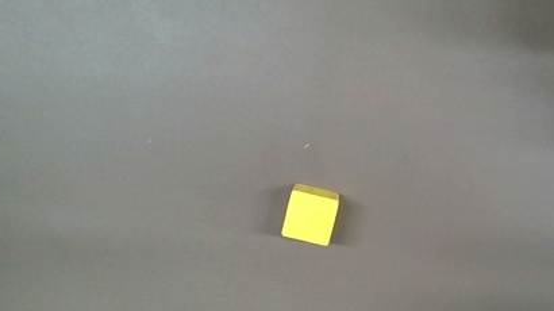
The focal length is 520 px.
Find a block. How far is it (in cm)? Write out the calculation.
Pixel: (311, 215)
Edge pixels: (305, 241), (318, 188)
Size in the image = √((318 - 305)² + (241 - 188)²) = 55 px
Physical size ≈ 5.6 cm
Distance = focal length × physical size / size in the image = 520 × 5.6 / 55 = 52.9 cm
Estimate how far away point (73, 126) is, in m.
0.578
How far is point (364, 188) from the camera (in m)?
0.584
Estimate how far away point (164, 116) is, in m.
0.576
